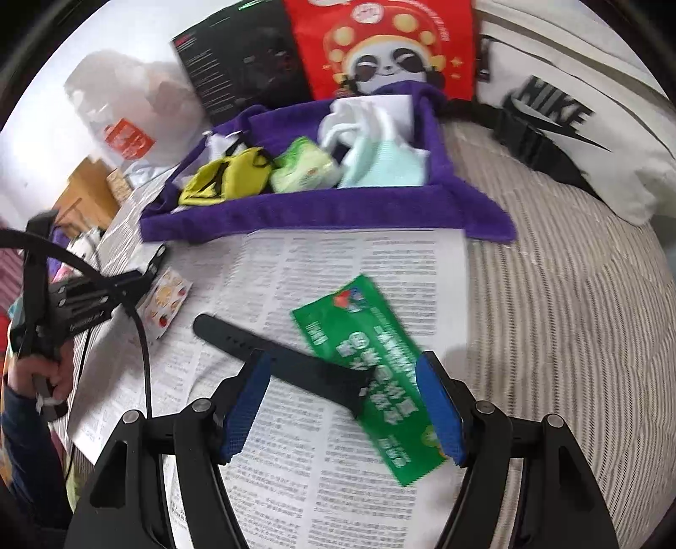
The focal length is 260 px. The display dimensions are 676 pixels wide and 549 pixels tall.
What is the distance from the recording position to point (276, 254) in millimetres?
198

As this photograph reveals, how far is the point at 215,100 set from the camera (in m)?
0.320

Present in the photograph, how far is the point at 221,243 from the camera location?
22.4cm

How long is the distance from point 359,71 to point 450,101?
0.125 m

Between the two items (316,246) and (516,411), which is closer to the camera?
(516,411)

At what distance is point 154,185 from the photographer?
371mm

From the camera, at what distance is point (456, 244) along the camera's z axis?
0.165 metres

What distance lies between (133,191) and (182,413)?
23.15 inches

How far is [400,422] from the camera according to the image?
121 millimetres

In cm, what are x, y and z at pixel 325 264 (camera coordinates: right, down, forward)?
(-1.3, -1.6, 18.4)

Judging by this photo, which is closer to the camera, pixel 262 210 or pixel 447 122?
pixel 262 210

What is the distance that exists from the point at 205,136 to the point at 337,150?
24.8 cm

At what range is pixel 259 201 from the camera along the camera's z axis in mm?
189

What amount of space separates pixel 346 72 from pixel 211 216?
0.856 feet

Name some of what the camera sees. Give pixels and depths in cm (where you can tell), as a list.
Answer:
- green tissue pack [304,165]: 20.5 cm
- green packet [372,368]: 13.9 cm
- newspaper [338,261]: 18.2 cm
- purple towel [317,207]: 18.3 cm
- yellow pouch [228,178]: 19.9 cm
- white Nike bag [570,106]

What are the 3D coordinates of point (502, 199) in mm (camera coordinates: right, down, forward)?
(140, -78, 189)

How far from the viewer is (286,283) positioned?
0.599 feet

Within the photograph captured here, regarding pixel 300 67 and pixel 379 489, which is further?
pixel 300 67
